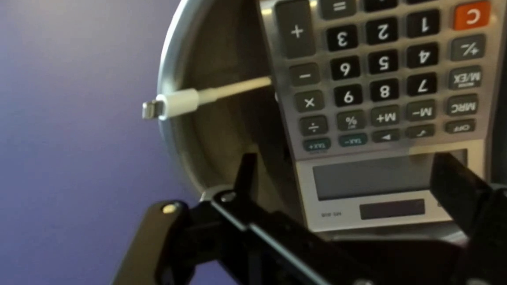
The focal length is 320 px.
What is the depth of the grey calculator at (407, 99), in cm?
15.2
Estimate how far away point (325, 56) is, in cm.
14.6
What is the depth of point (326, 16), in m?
0.136
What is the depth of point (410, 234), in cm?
19.4
